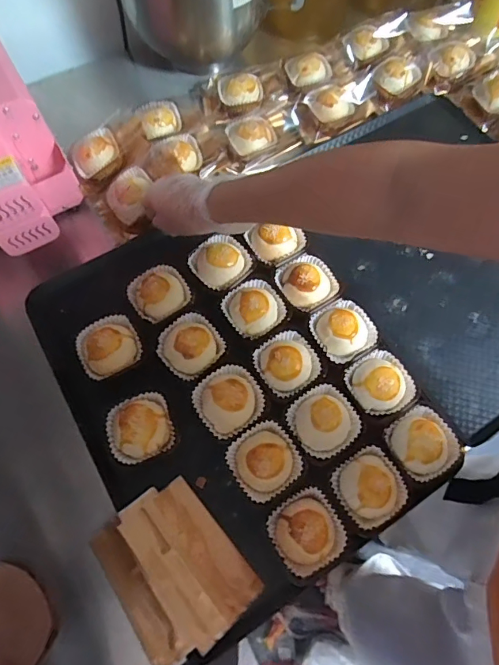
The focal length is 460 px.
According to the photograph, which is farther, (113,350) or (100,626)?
(100,626)

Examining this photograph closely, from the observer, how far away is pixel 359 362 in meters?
0.533

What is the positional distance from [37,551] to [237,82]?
802 mm

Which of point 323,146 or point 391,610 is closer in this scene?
point 323,146

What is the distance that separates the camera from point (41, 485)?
0.820 meters

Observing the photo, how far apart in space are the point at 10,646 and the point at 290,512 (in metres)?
0.275

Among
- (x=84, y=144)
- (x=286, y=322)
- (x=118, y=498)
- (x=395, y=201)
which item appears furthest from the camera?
(x=84, y=144)

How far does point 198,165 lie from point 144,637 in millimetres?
549

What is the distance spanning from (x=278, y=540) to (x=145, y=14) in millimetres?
715

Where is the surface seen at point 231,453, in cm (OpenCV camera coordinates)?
(-1.8, 12.5, 50.1)

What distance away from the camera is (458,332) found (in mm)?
580

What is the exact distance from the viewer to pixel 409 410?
20.41 inches

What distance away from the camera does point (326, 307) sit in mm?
561

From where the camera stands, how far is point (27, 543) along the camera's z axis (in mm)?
780

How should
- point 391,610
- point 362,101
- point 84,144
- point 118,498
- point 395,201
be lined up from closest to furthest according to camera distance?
point 395,201, point 118,498, point 84,144, point 362,101, point 391,610

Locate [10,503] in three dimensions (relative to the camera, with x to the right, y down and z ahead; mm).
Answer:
(-383, 271, 790)

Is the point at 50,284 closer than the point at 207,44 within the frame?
Yes

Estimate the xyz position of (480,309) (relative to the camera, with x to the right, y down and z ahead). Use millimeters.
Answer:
(299, -31, 586)

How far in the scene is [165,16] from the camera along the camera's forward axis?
0.644 metres

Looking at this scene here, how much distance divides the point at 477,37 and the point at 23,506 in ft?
3.667

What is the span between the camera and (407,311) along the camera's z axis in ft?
1.932

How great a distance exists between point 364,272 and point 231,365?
0.223 m

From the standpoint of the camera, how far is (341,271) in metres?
0.609
